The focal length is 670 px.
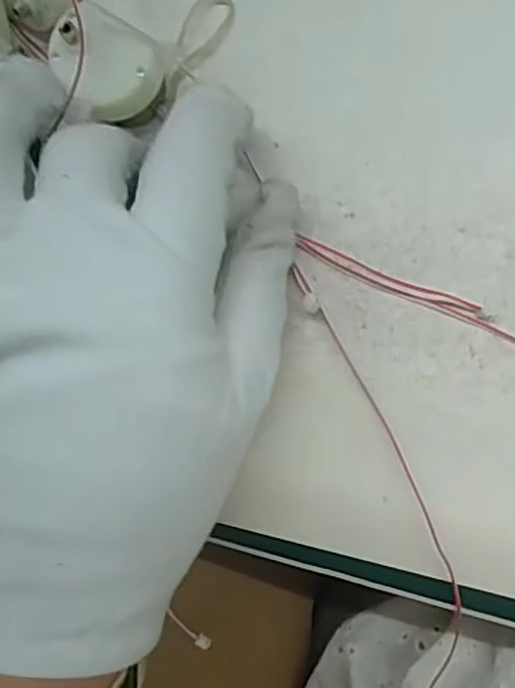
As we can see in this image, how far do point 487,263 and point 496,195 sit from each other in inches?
0.85

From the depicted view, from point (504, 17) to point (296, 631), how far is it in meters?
0.317

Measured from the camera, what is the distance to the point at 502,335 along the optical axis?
0.665 feet

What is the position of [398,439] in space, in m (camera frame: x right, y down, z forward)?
(0.043, 0.030, 0.200)

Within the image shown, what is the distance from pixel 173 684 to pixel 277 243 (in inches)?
9.73

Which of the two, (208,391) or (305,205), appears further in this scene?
(305,205)

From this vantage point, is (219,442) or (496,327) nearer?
(219,442)

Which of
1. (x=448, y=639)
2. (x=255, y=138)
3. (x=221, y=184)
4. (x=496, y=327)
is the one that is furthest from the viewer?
(x=448, y=639)

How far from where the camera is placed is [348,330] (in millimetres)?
211

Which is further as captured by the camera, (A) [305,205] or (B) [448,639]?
(B) [448,639]

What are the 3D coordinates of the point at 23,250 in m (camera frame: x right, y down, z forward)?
(-0.055, -0.022, 0.166)

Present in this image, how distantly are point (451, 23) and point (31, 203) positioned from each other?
0.473 ft

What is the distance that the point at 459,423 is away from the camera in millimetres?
200

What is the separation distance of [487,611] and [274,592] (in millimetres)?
195

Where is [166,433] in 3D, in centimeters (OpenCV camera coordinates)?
(-2.1, 2.2, 16.0)

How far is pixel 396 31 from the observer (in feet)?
0.740

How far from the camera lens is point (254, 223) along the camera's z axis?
197mm

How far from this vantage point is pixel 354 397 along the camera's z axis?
207mm

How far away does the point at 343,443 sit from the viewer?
0.682 ft

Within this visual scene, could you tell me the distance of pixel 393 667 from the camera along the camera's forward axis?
0.337m

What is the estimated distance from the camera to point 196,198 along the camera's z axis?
17.8cm

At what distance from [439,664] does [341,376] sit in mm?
188

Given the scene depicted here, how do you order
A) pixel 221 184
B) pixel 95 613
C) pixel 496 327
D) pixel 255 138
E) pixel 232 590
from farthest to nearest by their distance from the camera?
1. pixel 232 590
2. pixel 255 138
3. pixel 496 327
4. pixel 221 184
5. pixel 95 613
